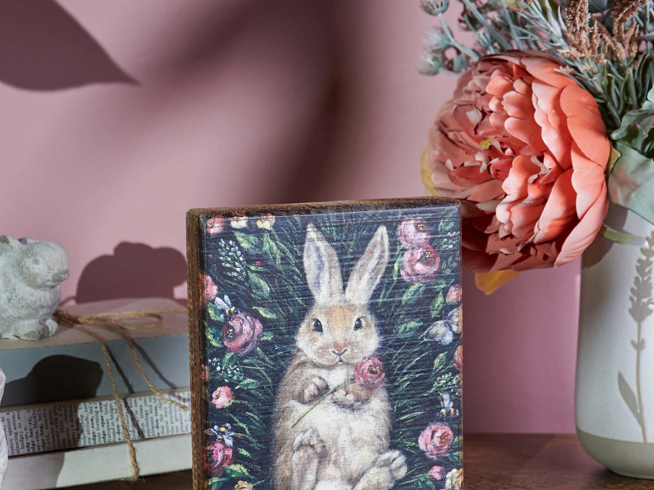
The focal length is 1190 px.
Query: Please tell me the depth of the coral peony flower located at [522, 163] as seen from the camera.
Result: Maybe 58.1 cm.
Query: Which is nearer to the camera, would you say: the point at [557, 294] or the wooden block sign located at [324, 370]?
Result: Looks like the wooden block sign located at [324, 370].
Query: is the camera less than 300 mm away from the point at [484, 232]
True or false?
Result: False
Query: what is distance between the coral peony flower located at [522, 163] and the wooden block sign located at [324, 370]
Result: That's roughly 14.0 cm.
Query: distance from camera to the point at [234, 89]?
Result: Somewhere near 75.7 cm.
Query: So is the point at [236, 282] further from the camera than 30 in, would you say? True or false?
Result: False
